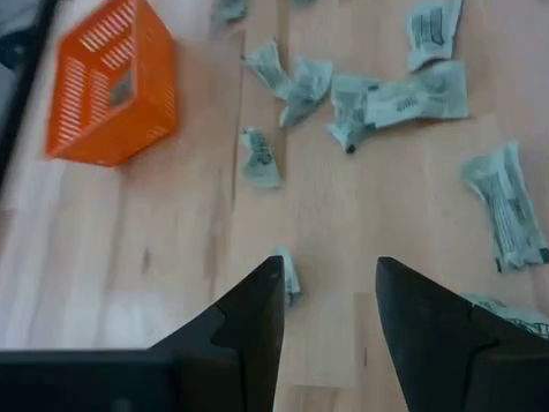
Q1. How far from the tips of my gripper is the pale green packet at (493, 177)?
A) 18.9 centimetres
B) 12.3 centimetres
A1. B

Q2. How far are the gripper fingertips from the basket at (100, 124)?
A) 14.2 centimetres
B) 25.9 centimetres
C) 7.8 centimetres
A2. B

